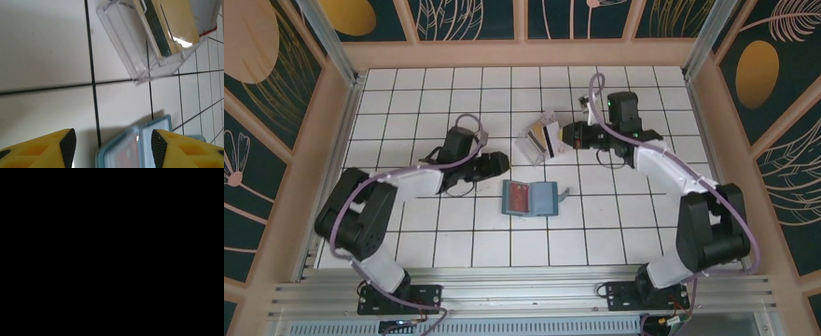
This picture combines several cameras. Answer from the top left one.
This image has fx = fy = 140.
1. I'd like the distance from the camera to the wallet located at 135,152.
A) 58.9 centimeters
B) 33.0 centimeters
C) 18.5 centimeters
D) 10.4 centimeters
C) 18.5 centimeters
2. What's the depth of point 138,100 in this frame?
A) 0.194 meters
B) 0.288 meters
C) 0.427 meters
A) 0.194 meters
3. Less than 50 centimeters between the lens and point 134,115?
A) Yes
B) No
A) Yes
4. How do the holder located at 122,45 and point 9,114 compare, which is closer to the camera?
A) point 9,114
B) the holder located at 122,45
A) point 9,114
